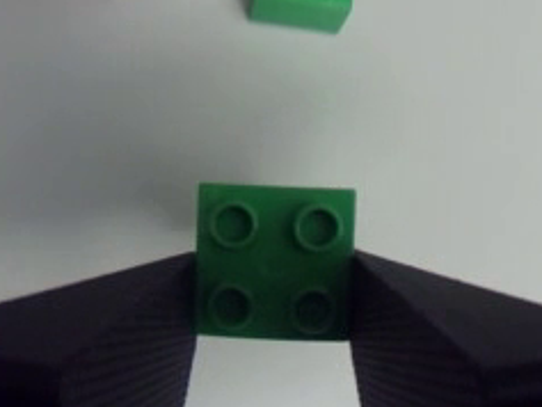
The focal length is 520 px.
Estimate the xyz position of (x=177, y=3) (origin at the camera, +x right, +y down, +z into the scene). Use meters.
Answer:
(-0.032, -0.067, 0.166)

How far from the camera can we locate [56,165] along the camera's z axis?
151 mm

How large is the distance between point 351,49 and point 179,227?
0.274 feet

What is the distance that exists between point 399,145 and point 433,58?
0.037 metres

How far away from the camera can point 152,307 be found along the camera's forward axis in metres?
0.077

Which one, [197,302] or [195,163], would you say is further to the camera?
[195,163]

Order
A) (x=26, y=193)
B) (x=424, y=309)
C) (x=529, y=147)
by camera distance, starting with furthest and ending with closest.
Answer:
(x=529, y=147)
(x=26, y=193)
(x=424, y=309)

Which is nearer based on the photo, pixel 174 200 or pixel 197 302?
pixel 197 302

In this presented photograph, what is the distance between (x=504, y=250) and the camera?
169mm

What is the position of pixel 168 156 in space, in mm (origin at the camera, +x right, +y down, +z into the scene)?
(-32, -14, 157)

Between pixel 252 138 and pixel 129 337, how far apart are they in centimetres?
10.4

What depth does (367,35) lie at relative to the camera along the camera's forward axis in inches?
6.86

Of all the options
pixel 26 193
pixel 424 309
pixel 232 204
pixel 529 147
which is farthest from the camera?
pixel 529 147

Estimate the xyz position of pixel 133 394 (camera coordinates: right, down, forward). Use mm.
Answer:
(-19, 27, 68)

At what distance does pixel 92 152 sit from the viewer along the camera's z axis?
15.4cm

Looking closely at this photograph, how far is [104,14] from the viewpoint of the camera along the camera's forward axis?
0.528 feet

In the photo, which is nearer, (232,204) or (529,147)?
(232,204)

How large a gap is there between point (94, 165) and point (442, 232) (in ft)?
0.372

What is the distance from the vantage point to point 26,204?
148mm

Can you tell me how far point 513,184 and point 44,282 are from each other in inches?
6.30

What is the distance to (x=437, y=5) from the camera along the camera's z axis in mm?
182

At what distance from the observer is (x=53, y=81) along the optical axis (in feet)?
0.508

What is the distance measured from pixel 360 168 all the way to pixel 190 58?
6.6 centimetres
